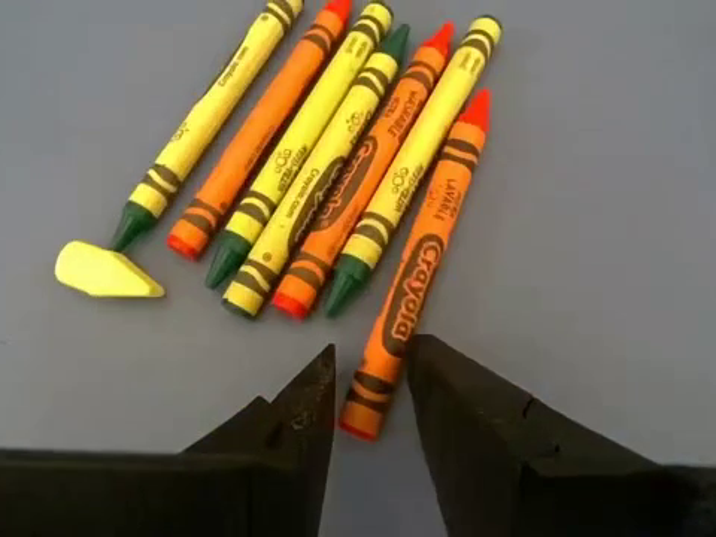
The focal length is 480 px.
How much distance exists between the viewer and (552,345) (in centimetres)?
10.6

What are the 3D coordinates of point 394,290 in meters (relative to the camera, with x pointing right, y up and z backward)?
(0.008, -0.005, -0.107)

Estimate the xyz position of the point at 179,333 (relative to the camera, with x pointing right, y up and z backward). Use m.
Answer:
(-0.041, -0.015, -0.107)

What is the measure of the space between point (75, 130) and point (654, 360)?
150 mm

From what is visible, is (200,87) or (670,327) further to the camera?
(200,87)

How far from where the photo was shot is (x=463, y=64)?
122 mm

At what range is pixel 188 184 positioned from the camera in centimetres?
11.9

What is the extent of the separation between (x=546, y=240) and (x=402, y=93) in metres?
0.050

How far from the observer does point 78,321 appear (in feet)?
0.356

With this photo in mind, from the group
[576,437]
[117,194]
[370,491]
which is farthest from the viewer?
[117,194]

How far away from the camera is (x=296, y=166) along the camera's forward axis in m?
0.115

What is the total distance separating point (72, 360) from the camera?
0.106 m

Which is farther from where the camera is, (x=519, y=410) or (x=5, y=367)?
(x=5, y=367)

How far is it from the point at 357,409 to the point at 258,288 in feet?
0.110

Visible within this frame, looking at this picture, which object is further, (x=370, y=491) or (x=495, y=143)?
(x=495, y=143)

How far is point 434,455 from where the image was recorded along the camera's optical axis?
9.1cm

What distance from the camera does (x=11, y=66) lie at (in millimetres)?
132

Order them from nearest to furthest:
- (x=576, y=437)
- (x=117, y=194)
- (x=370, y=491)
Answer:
1. (x=576, y=437)
2. (x=370, y=491)
3. (x=117, y=194)

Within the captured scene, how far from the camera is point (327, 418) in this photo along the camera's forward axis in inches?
3.05

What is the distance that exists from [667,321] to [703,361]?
0.033ft

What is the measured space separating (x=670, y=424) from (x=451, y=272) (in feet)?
0.172

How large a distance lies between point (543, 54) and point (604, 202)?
0.142ft

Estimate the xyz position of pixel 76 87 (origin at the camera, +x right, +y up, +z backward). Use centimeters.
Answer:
(-7.9, 5.1, -12.9)
